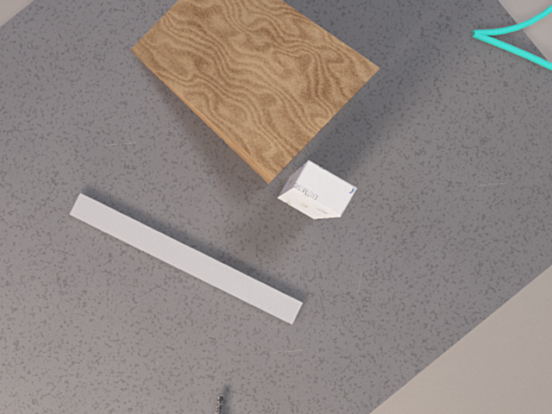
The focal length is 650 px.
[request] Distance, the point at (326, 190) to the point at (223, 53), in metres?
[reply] 0.166
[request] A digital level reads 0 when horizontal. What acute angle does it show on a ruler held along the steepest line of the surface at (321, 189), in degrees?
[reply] 0
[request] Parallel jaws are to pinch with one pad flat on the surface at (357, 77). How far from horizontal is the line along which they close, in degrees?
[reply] 64
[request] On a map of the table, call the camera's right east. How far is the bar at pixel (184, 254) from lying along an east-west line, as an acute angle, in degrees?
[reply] 26
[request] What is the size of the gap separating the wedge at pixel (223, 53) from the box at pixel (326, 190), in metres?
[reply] 0.008
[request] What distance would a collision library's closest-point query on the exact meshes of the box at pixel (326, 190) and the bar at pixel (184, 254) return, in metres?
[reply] 0.065
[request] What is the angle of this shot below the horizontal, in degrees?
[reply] 86
